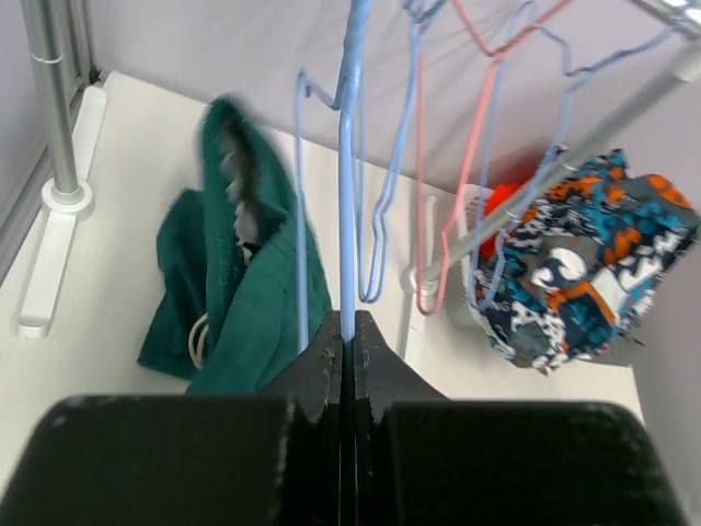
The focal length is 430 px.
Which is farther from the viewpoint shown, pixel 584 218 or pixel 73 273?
pixel 584 218

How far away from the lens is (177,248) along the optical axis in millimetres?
561

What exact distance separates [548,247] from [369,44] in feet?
1.258

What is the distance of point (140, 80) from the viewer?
68.2 centimetres

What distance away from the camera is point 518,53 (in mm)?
596

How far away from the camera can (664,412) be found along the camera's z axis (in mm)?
868

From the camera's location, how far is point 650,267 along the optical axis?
1.965ft

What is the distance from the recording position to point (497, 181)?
2.755ft

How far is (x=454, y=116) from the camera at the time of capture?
0.708 metres

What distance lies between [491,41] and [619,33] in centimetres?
16.4

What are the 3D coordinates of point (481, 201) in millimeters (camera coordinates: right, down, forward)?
(233, -109, 763)

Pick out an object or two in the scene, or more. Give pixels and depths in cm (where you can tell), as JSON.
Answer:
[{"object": "orange cloth", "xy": [501, 197]}, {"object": "teal shorts", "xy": [248, 296], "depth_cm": 30.6}]

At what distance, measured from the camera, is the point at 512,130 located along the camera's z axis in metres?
0.723

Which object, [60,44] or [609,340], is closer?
[60,44]

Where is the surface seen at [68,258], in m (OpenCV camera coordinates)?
(-0.351, -0.004, 0.524)

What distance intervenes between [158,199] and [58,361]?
0.807 ft

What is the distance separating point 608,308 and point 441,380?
0.268 m
